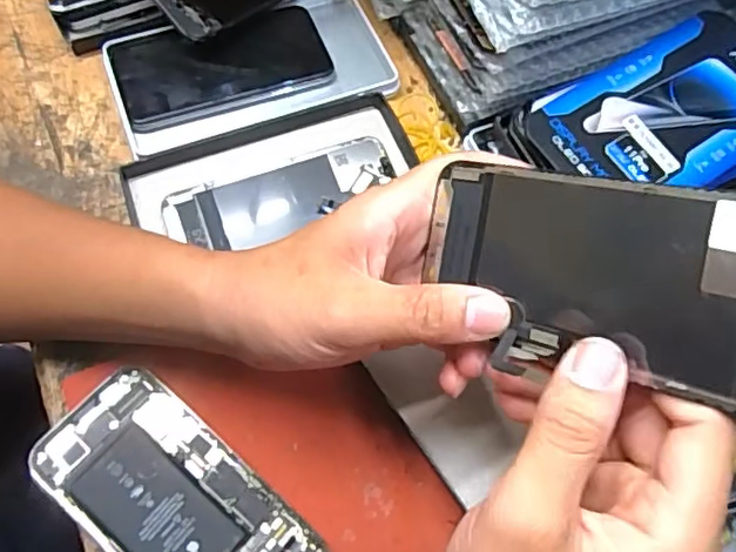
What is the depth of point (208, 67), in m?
0.463
